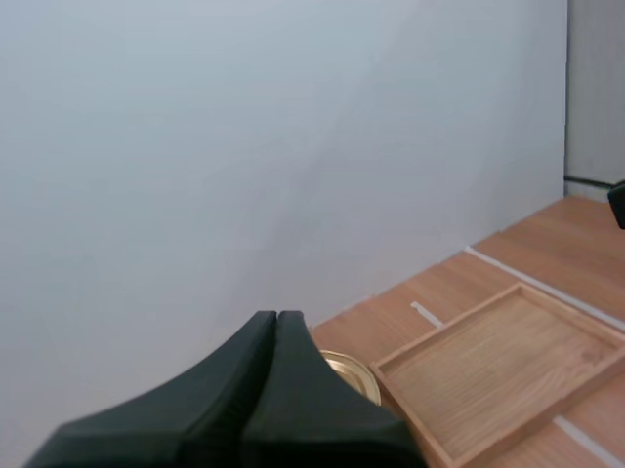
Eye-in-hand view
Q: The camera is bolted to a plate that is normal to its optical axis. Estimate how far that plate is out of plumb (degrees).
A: 26 degrees.
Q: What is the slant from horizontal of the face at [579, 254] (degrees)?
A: 0 degrees.
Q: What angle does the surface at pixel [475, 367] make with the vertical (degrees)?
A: 90 degrees.
